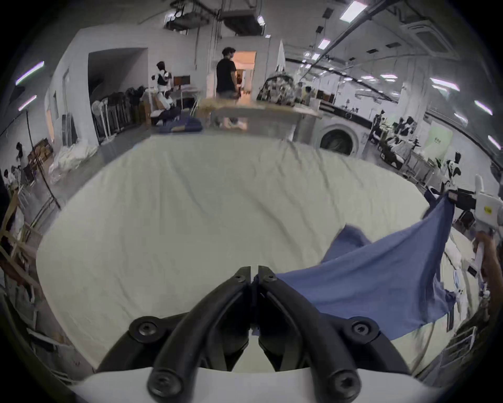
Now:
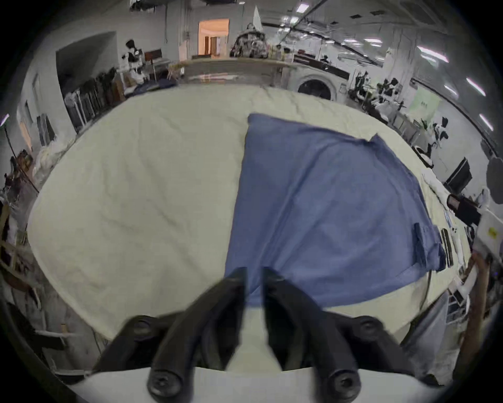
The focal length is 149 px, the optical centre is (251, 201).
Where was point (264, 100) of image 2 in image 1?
[289, 172]
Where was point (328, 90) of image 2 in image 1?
[350, 140]
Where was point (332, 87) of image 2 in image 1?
[355, 138]
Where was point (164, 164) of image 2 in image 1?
[187, 264]
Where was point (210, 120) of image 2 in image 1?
[233, 206]
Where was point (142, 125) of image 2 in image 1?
[163, 194]
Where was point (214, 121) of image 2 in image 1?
[237, 209]
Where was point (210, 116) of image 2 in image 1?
[233, 199]
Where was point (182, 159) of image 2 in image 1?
[204, 263]
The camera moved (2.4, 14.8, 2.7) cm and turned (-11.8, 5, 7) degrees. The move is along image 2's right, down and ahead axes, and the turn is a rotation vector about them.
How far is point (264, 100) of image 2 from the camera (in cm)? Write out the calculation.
In image 1: (289, 172)
Lens distortion: too large to triangulate
Estimated depth ≈ 46.9 cm
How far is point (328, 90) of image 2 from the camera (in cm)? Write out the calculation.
In image 1: (350, 140)
Lens distortion: too large to triangulate
Estimated depth ≈ 107.2 cm
